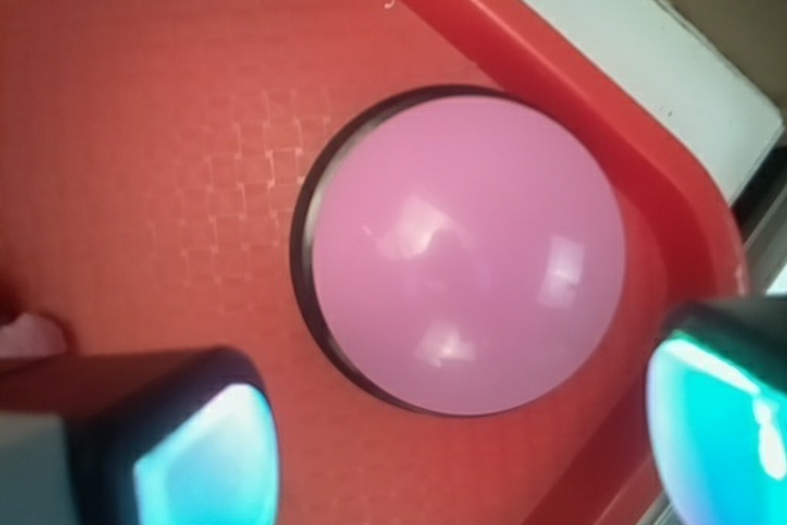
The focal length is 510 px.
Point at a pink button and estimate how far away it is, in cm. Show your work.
Position in the image: (468, 270)
Endpoints: (466, 91), (466, 416)
Size in pixels = 416 - 91 = 325 px
Actual size ≈ 7.2 cm
Depth = focal length · actual size / size in pixels = 510 · 7.2 / 325 = 11.3 cm
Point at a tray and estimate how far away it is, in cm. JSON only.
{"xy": [172, 36], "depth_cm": 13.8}
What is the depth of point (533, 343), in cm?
11.3
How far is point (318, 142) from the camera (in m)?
0.14
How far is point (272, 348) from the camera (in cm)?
14.0
